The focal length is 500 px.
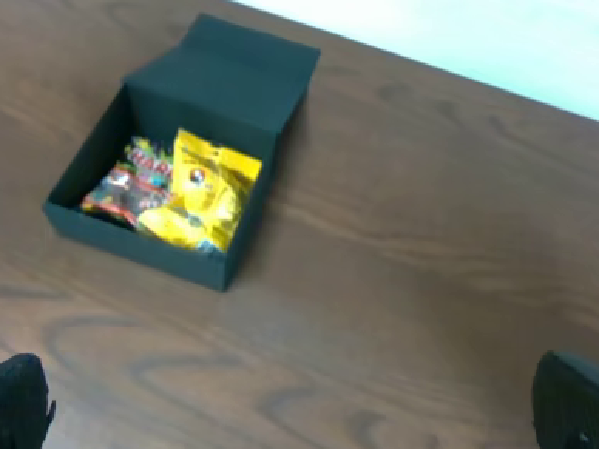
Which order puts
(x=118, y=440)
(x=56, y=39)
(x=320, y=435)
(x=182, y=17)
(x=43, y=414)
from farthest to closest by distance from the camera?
1. (x=182, y=17)
2. (x=56, y=39)
3. (x=320, y=435)
4. (x=118, y=440)
5. (x=43, y=414)

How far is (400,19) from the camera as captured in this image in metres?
0.751

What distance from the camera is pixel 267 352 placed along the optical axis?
1.763 ft

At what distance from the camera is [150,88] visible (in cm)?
58.5

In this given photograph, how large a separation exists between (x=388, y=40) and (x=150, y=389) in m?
0.610

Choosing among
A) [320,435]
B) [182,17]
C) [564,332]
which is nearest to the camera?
[320,435]

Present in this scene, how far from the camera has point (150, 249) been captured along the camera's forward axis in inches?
20.36

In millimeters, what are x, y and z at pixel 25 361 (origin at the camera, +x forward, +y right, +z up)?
(92, -51, -26)

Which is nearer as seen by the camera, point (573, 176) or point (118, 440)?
point (118, 440)

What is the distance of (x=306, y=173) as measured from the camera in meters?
0.655

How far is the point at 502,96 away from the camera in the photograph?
78.1 centimetres

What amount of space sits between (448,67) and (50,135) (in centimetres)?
59.6

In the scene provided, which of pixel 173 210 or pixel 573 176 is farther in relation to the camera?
pixel 573 176

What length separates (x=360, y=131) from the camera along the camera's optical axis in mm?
704

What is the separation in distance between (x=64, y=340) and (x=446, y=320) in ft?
1.377

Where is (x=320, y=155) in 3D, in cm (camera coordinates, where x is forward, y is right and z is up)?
(67.4, 2.7, 9.4)

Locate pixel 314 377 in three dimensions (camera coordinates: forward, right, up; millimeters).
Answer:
(533, 15, -160)

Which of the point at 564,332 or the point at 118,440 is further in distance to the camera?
the point at 564,332

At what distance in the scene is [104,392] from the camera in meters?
0.493

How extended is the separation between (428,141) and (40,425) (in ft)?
2.222

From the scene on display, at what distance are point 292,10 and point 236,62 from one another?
0.152m

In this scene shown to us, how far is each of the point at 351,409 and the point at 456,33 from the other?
557 mm

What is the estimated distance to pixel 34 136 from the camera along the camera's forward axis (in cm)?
61.8
